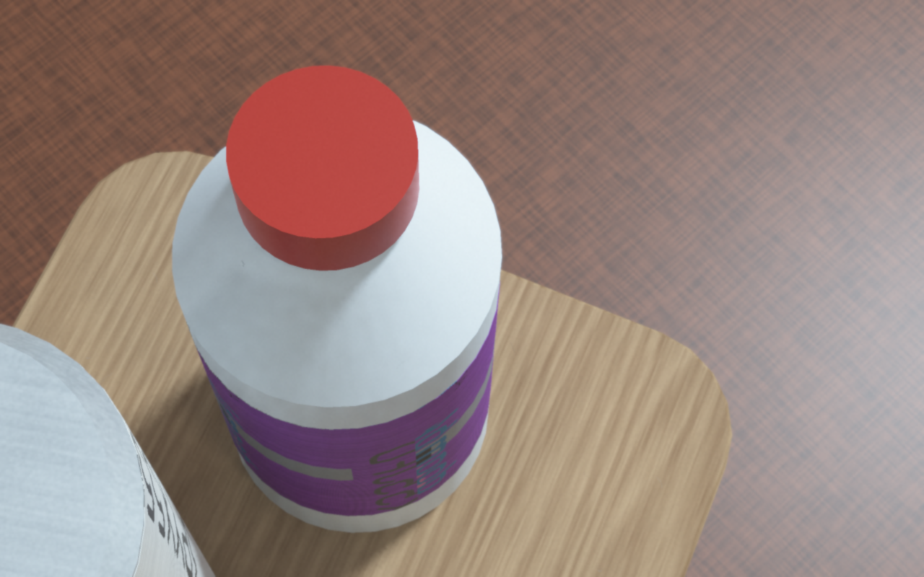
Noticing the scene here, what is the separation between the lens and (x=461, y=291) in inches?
11.30

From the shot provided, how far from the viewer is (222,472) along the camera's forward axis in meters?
0.38

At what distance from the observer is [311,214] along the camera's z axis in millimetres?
257

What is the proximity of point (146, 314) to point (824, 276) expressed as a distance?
0.26 m

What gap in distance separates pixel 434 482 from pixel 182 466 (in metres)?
0.06

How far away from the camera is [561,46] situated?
0.59 meters

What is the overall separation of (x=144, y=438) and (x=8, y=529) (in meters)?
0.13

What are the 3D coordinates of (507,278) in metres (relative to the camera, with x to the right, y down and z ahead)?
(0.011, -0.002, 0.393)

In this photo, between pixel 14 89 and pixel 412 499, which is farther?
pixel 14 89

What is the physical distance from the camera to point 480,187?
0.986ft

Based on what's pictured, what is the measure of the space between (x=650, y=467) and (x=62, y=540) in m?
0.17

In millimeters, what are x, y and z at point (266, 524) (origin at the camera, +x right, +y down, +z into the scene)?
(-43, 52, 371)

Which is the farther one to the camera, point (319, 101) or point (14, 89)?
point (14, 89)

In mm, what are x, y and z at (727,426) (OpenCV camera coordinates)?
(60, 31, 380)

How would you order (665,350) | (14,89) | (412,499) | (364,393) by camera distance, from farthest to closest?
(14,89), (665,350), (412,499), (364,393)

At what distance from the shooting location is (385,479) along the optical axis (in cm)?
33.4

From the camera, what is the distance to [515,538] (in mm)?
370

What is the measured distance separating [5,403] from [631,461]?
165 mm

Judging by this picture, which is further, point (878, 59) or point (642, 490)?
point (878, 59)

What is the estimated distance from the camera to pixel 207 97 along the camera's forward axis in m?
0.58

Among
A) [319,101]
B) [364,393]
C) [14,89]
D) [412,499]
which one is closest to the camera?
[319,101]

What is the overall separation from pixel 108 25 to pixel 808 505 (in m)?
0.29

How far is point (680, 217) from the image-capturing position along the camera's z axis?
56.5cm
